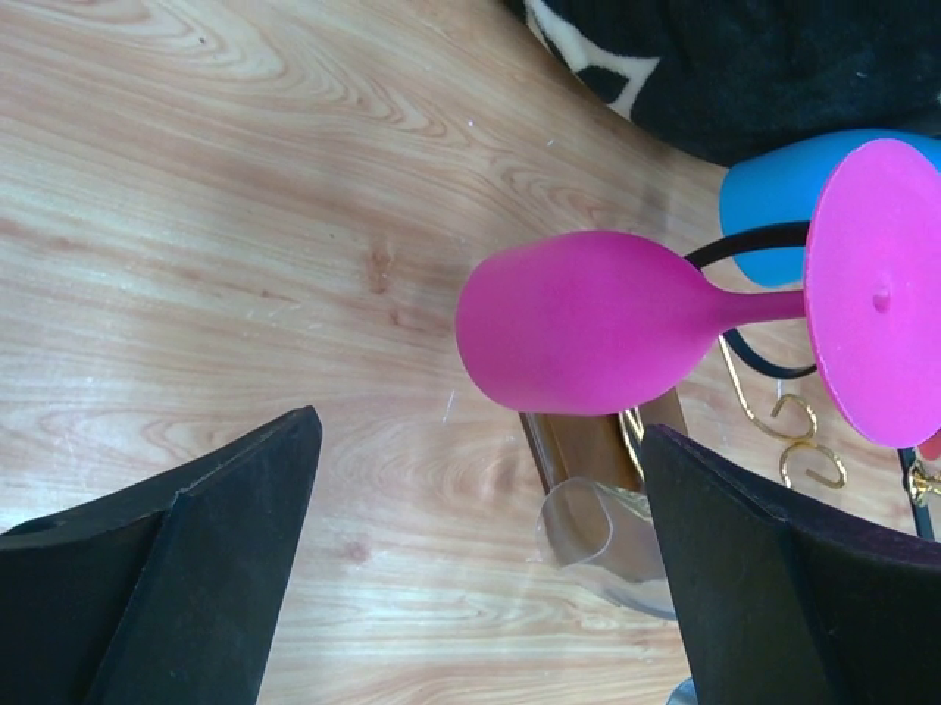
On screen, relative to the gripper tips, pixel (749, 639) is lower.
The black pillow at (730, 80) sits 270 mm from the gripper's fingertips.
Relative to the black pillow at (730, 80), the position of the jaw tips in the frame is lower.
